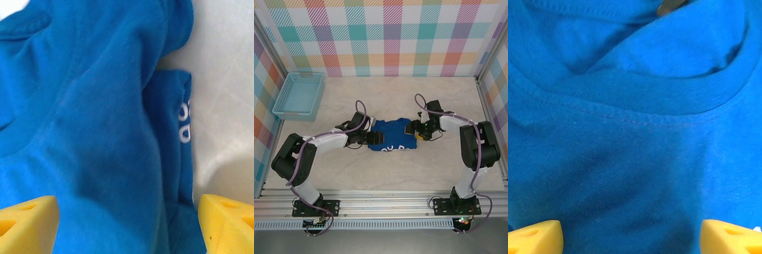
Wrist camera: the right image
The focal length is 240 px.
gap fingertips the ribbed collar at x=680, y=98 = 0.066 m
